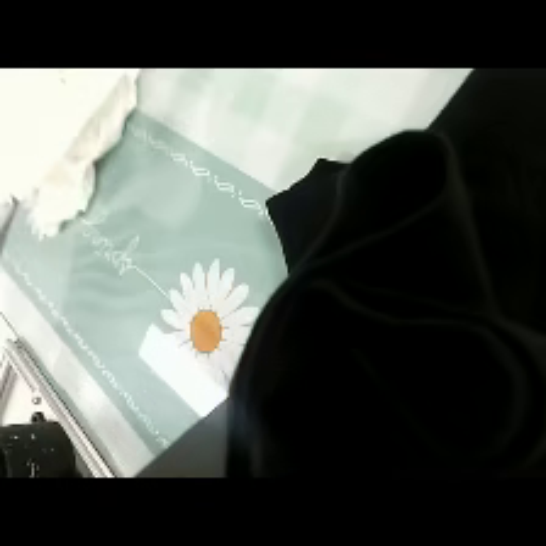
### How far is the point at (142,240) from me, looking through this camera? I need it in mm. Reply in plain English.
It's about 586 mm away.

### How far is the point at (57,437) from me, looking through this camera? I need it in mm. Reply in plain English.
It's about 624 mm away.

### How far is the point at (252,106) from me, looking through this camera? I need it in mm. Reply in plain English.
It's about 486 mm away.

